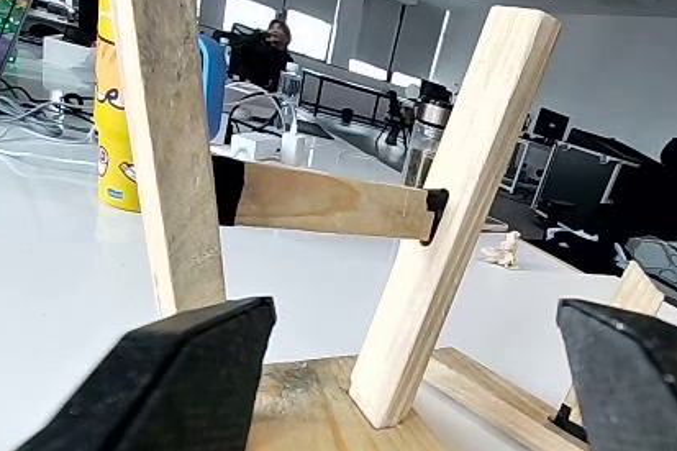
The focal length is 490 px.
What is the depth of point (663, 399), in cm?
6.4
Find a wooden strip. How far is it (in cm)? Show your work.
Pixel: (518, 38)
Edge pixels: (372, 422), (529, 10)
Span in pixels = √((529 − 372)² + (422 − 10)²) = 441 px
True span ≈ 21.0 cm
Depth = focal length × true span / span in pixels = 490 × 21.0 / 441 = 23.3 cm
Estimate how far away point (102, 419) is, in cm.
5.5
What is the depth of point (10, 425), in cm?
22.9
